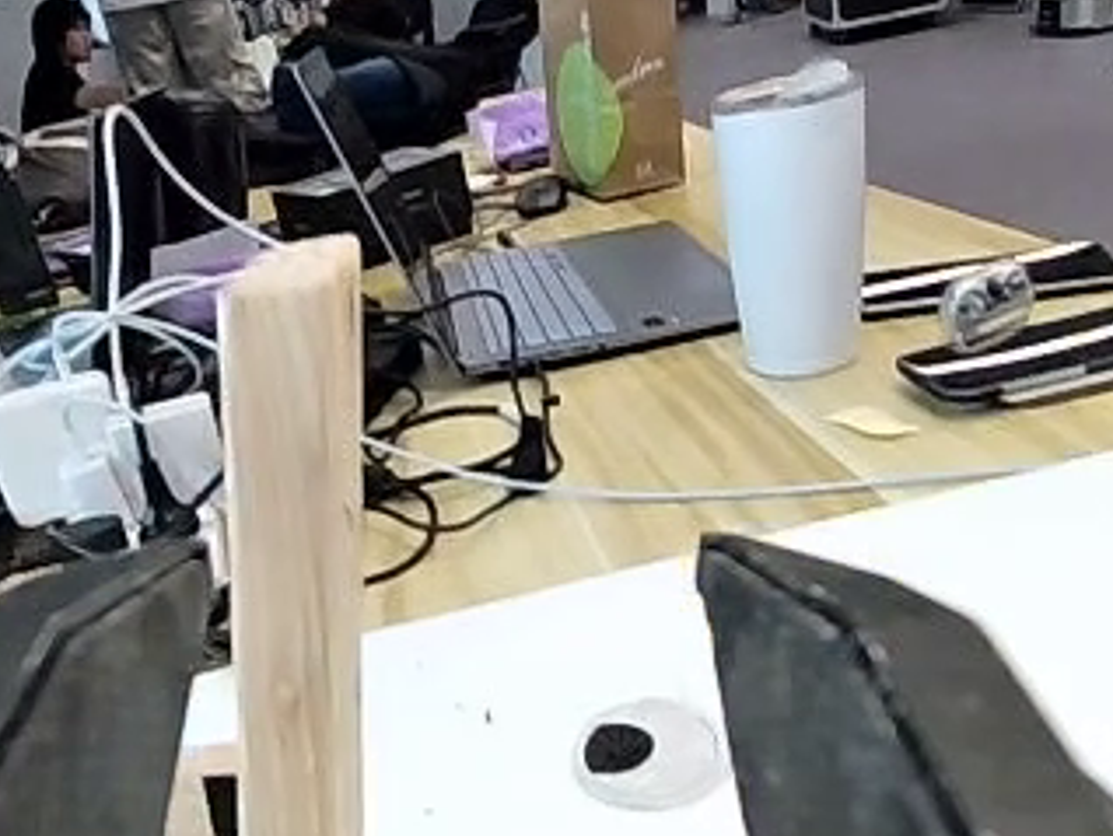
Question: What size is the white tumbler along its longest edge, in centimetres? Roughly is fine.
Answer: The maximum extent of the white tumbler is roughly 18 centimetres.

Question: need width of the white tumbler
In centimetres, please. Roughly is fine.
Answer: Edge to edge, the white tumbler spans 8 centimetres.

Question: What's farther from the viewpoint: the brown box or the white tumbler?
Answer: Looking at the brown box and the white tumbler, the one further back is the brown box.

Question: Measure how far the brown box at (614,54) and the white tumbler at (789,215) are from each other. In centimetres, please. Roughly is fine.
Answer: The distance of the brown box from the white tumbler is about 67 centimetres.

